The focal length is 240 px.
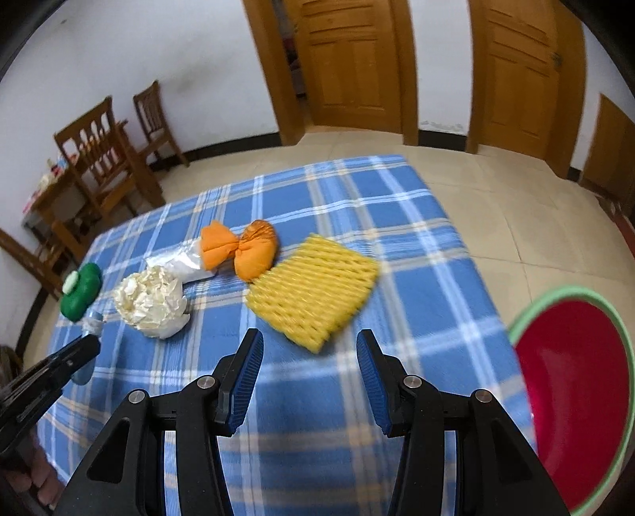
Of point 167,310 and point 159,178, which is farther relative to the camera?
point 159,178

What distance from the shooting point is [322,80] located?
1.48 metres

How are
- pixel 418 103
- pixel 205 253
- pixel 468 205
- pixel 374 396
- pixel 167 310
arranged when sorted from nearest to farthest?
pixel 374 396
pixel 167 310
pixel 205 253
pixel 468 205
pixel 418 103

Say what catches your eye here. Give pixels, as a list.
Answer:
- red bin [576,397]
- yellow foam net [313,285]

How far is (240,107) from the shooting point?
147.7 centimetres

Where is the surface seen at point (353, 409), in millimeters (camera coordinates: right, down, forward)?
(24, 79, 124)

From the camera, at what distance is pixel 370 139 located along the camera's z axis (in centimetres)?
153.4

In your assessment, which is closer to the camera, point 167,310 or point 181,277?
point 167,310

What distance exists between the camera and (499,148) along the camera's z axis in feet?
4.30

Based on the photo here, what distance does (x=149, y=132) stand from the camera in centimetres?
166.5

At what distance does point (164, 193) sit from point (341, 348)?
2.10m

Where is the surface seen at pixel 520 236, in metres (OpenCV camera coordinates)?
(0.955, -0.161, 0.813)

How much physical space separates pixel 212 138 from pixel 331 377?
2.17 meters

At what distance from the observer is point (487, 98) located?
1048mm

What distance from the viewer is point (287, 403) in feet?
0.44

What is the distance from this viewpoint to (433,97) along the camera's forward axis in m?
1.09

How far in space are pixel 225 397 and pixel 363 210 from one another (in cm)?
20.0

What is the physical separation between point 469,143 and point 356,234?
1.67 meters
